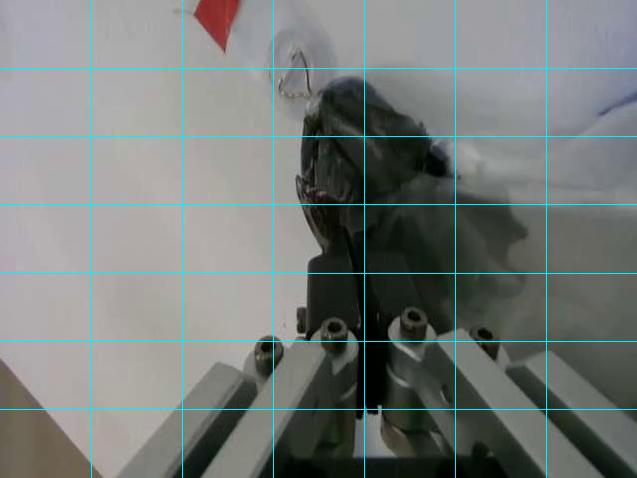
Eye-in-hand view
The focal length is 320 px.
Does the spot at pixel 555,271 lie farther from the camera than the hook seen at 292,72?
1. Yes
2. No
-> 2
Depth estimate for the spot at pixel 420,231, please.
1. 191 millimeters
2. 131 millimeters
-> 2
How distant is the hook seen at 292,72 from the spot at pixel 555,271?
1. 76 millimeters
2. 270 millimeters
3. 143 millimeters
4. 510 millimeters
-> 3
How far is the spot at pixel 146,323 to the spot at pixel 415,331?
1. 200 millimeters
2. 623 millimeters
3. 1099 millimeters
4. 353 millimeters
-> 4
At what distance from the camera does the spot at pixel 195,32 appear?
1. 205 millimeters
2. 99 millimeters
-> 1
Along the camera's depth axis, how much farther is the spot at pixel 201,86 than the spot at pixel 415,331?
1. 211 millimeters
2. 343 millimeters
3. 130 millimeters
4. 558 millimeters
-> 3
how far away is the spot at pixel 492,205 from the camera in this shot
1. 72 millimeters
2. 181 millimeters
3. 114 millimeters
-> 3
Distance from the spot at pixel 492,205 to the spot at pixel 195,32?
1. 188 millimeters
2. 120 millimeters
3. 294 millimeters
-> 1
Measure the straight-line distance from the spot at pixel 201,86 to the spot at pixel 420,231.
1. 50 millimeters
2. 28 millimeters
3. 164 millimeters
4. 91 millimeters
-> 3
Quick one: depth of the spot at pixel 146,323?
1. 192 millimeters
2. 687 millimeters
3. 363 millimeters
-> 3
